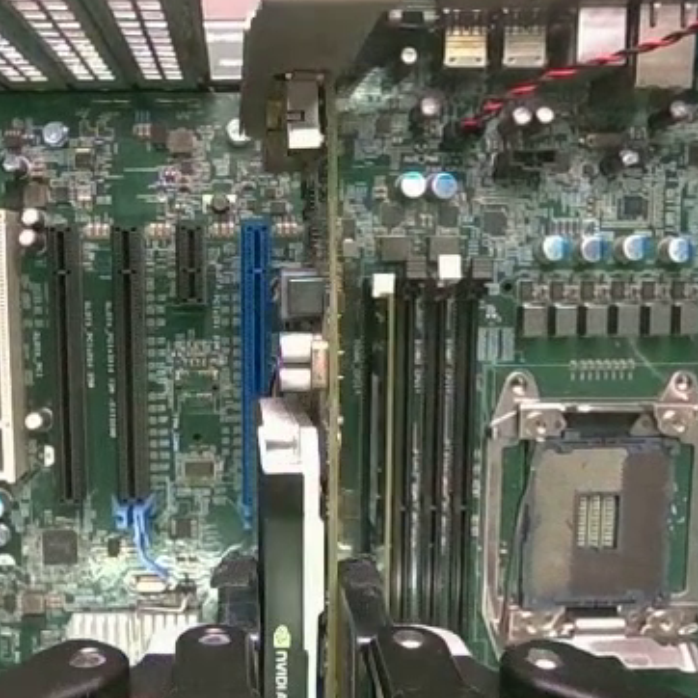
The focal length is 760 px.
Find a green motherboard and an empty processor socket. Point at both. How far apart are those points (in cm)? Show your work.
Green motherboard: pixel (157, 400), depth ≈ 25.3 cm
Empty processor socket: pixel (594, 513), depth ≈ 25.8 cm
Difference across the image ≈ 15.4 cm
Depth difference = 25.8 − 25.3 = 0.5 cm
Straight-line distance = √(difference across the image² + depth difference²) = √(15.4² + 0.5²) = 15.4 cm
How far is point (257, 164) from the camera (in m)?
0.245
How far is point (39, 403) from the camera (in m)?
0.252
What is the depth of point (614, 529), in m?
0.260
